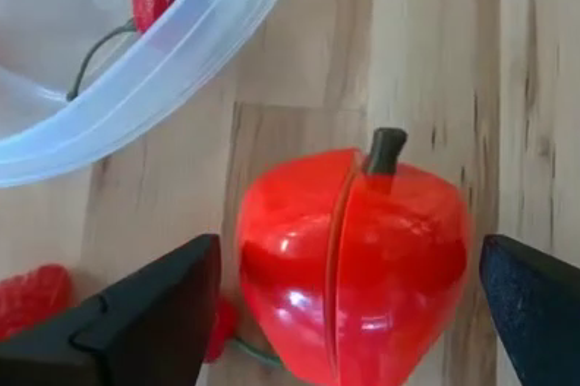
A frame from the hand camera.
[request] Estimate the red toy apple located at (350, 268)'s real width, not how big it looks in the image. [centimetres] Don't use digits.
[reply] Six centimetres.
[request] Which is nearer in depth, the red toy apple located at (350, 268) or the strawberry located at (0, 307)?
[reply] The red toy apple.
